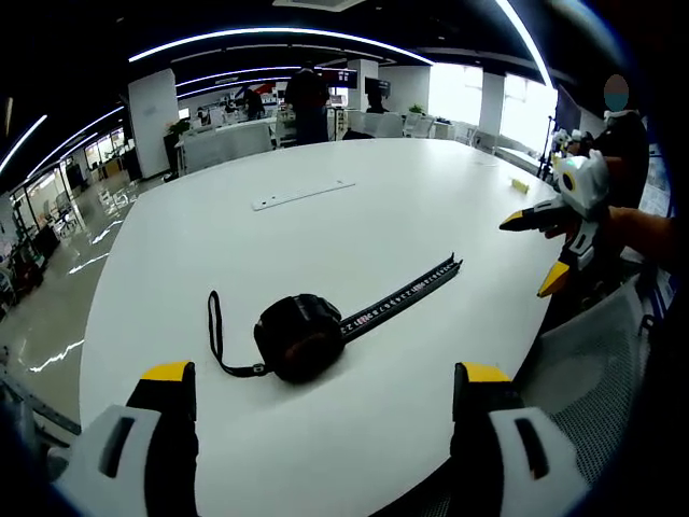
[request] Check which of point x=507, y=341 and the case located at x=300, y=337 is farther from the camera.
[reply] point x=507, y=341
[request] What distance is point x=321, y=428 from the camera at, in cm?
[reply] Its depth is about 18.0 cm.
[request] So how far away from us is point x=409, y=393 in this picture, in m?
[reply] Around 0.205 m.
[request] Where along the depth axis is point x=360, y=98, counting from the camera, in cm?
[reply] I'd say 348.3 cm.
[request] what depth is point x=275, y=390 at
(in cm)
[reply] Estimated at 20.9 cm.
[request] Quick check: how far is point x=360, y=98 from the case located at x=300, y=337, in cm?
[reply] I get 456.7 cm.
